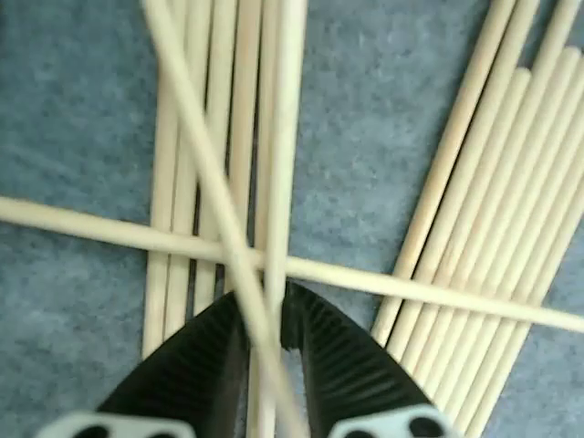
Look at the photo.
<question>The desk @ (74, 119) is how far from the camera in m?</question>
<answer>0.116 m</answer>
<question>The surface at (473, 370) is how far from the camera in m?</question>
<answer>0.148 m</answer>
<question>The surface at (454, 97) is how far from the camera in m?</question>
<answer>0.126 m</answer>
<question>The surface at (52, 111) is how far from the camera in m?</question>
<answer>0.114 m</answer>
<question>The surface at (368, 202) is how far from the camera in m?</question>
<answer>0.131 m</answer>
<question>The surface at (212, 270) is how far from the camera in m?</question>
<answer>0.127 m</answer>
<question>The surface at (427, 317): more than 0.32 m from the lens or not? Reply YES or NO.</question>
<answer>NO</answer>
